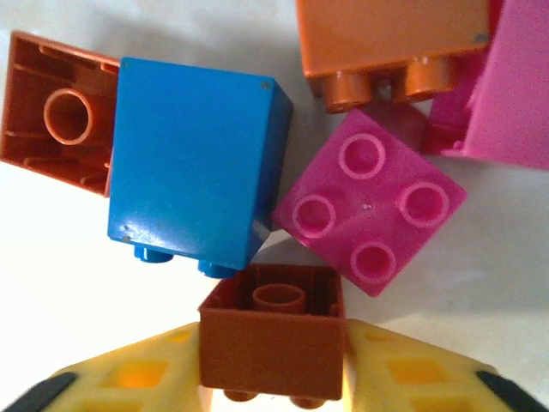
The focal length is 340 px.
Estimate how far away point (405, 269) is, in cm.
9.5
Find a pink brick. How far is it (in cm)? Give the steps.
Pixel: (369, 202)
Opposite edges: (325, 260), (411, 149)
Size in pixels = √((411 − 325)² + (260 − 149)²) = 140 px
True size ≈ 3.0 cm
Distance from the camera = focal length × true size ÷ size in pixels = 340 × 3.0 ÷ 140 = 7.3 cm
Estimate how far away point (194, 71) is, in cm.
6.4
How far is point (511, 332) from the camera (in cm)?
9.3
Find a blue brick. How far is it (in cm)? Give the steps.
Pixel: (201, 133)
Opposite edges: (182, 255), (209, 69)
Size in pixels = √((209 − 182)² + (255 − 69)²) = 188 px
True size ≈ 3.7 cm
Distance from the camera = focal length × true size ÷ size in pixels = 340 × 3.7 ÷ 188 = 6.7 cm
